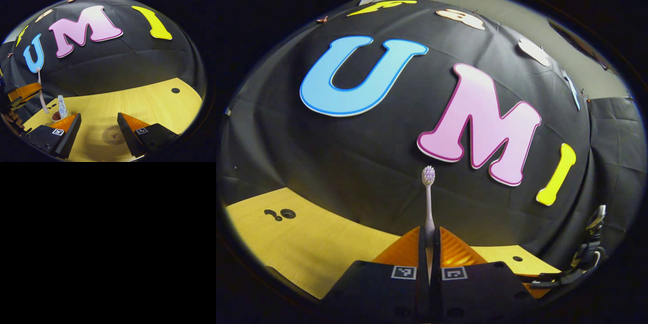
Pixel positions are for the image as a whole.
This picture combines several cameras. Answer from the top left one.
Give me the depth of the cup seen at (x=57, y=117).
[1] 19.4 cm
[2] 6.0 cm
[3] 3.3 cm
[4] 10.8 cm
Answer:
[1]
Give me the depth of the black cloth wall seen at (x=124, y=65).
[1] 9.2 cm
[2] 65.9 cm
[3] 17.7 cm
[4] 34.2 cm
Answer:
[4]
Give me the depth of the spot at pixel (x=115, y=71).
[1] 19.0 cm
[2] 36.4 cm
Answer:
[2]
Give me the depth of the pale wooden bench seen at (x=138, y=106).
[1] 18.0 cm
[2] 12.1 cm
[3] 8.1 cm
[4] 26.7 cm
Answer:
[4]
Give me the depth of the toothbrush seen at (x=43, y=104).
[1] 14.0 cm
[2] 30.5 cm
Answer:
[1]
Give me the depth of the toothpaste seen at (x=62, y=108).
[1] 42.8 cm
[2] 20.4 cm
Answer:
[2]
